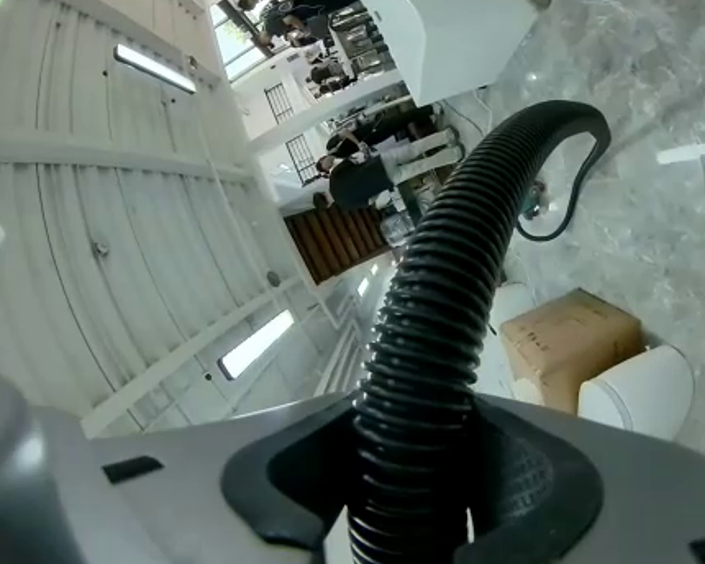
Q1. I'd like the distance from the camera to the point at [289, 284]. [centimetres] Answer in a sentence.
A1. The distance from the camera to the point at [289, 284] is 349.6 centimetres.

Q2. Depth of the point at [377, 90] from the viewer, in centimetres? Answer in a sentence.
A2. In this image, the depth of the point at [377, 90] is roughly 298.7 centimetres.

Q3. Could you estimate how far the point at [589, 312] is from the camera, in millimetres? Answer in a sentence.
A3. In this image, the depth of the point at [589, 312] is roughly 995 millimetres.

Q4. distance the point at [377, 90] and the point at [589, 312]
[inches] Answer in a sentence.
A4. Taking depth into account, the point at [377, 90] and the point at [589, 312] are 145.1 inches apart.

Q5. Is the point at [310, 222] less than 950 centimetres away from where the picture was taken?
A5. Yep.

